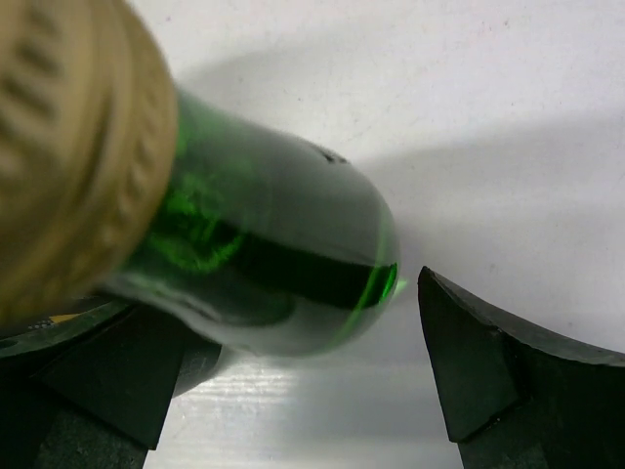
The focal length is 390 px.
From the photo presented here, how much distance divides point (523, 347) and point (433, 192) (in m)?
0.128

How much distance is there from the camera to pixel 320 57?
0.217m

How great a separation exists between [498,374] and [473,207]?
0.123m

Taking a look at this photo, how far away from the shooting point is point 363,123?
8.15 inches

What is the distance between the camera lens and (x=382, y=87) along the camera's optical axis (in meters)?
0.208

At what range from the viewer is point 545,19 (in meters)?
0.198

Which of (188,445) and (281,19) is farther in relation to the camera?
(281,19)

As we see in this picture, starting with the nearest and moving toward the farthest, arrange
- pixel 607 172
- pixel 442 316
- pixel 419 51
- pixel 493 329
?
1. pixel 493 329
2. pixel 442 316
3. pixel 607 172
4. pixel 419 51

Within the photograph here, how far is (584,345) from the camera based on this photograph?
78 millimetres

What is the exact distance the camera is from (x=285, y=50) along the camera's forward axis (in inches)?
8.72

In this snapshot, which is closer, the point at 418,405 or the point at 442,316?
the point at 442,316

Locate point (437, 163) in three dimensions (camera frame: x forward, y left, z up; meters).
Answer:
(0.197, -0.060, 0.035)

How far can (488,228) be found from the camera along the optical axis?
0.618 ft

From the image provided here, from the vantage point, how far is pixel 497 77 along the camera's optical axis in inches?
7.80

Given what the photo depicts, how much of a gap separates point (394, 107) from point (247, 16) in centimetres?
10.7

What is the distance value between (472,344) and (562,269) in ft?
0.371

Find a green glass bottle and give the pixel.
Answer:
(264,254)

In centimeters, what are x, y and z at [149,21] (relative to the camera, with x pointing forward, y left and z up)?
(24.1, 10.8, 13.4)
